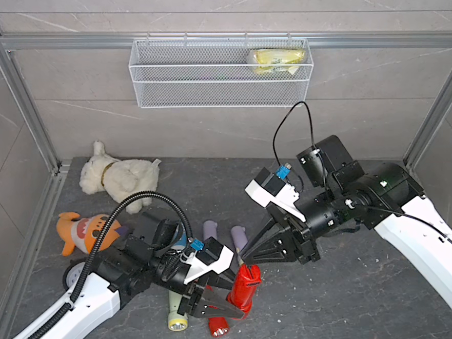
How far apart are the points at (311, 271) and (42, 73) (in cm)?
89.8
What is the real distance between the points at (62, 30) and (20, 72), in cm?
18.6
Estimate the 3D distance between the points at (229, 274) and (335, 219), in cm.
19.6
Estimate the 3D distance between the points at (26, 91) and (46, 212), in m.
0.36
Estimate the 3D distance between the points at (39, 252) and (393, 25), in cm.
109.7
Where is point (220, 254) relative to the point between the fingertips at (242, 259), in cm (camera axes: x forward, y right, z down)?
-1.4, -3.4, -1.1
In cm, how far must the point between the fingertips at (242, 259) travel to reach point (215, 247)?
4.9
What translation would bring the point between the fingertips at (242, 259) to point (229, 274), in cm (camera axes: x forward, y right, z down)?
5.6, -1.8, 3.4
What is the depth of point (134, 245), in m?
0.59
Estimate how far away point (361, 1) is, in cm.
87.8
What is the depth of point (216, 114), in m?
1.12
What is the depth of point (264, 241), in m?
0.55
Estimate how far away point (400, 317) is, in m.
0.90
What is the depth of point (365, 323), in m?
0.90
